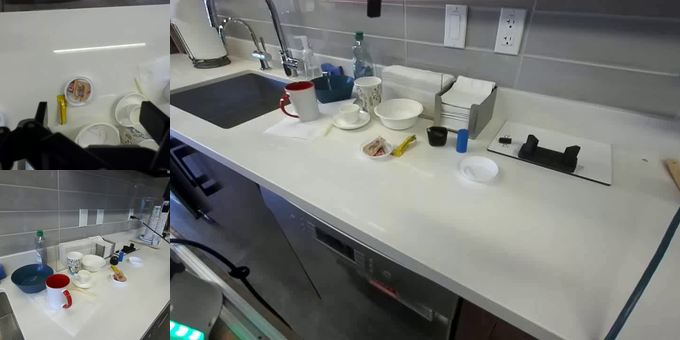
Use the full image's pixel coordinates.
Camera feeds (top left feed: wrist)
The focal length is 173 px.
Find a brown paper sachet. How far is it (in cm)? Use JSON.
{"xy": [81, 91], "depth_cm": 50.9}
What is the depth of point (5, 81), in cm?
48.5
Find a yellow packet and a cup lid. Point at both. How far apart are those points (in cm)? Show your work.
Yellow packet: at (62, 110), depth: about 52.3 cm
Cup lid: at (70, 98), depth: about 53.3 cm
Difference in the image plane: about 4.4 cm
Depth difference = 53.3 - 52.3 = 1.0 cm
Straight-line distance = sqrt(difference in the image plane^2 + depth difference^2) = sqrt(4.4^2 + 1.0^2) = 4.5 cm
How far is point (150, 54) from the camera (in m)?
0.540
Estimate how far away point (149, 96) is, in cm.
57.8
